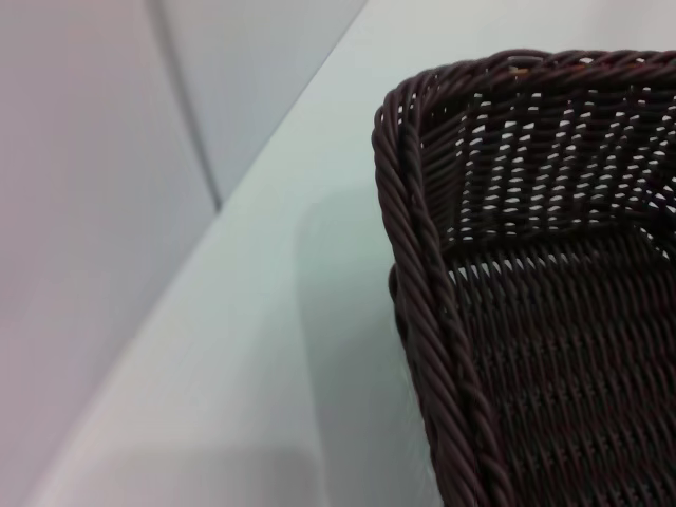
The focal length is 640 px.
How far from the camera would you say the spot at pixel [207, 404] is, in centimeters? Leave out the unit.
35.9
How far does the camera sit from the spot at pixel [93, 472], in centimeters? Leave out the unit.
34.6
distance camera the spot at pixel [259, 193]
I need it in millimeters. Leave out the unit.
430
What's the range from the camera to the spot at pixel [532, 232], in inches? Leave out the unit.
15.6
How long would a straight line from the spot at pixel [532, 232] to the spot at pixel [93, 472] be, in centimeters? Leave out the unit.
28.6
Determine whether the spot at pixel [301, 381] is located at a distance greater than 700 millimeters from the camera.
no
